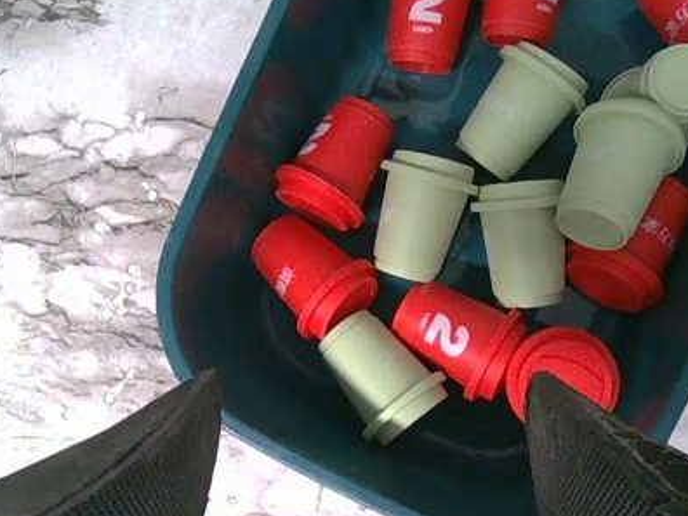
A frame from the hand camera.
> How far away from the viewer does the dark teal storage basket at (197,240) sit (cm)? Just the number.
22.3
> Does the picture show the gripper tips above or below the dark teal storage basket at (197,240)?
below
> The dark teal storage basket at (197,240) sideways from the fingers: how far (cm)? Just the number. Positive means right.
-5.5
